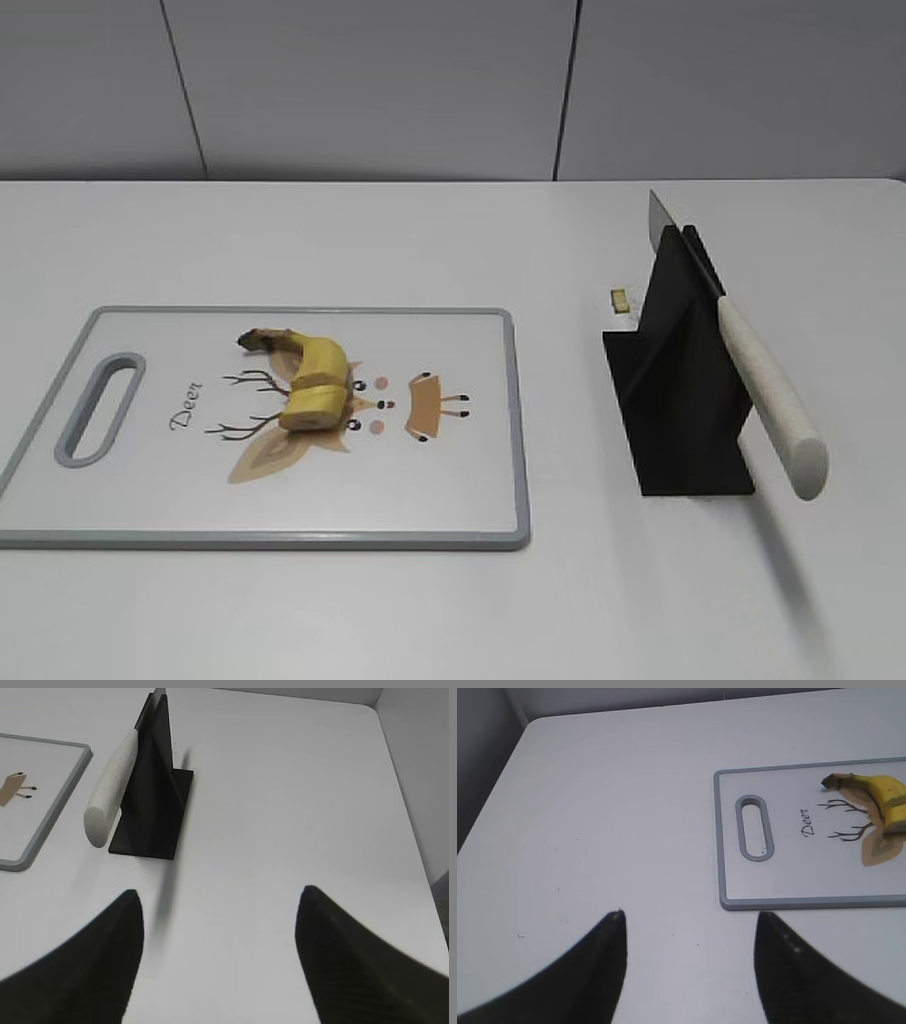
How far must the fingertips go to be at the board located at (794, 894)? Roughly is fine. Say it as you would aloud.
twenty-seven centimetres
